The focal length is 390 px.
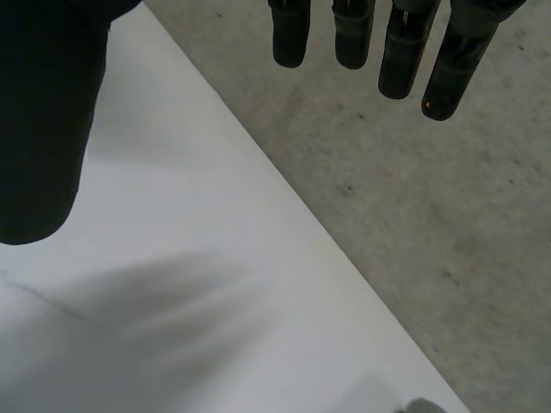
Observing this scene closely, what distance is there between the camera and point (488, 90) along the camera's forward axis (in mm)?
565

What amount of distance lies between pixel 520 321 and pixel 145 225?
541mm

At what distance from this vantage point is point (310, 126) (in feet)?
2.225

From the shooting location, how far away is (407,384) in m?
0.476

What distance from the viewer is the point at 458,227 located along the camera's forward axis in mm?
589

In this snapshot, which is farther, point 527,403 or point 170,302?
point 527,403

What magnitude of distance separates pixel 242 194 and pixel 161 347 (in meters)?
0.277

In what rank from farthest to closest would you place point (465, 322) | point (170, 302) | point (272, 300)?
point (465, 322), point (272, 300), point (170, 302)

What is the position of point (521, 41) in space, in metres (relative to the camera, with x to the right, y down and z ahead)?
(0.346, -0.233, 0.545)

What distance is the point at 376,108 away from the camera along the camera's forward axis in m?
0.631

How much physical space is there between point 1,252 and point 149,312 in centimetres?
9.1

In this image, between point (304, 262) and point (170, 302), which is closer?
point (170, 302)

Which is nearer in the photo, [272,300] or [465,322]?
[272,300]

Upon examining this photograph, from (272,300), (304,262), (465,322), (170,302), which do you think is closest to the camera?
(170,302)

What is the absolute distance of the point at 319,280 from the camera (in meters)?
0.496

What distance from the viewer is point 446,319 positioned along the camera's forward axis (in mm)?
601

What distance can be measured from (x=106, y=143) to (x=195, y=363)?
208 mm

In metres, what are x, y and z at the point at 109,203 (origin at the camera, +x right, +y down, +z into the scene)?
(-0.125, -0.003, 0.295)

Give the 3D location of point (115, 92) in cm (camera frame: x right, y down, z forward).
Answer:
(-17.5, -12.5, 42.6)

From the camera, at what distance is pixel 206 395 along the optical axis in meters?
0.240

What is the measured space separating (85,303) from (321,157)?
50.7 centimetres

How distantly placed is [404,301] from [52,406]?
54.9 cm

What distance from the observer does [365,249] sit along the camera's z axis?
25.51 inches
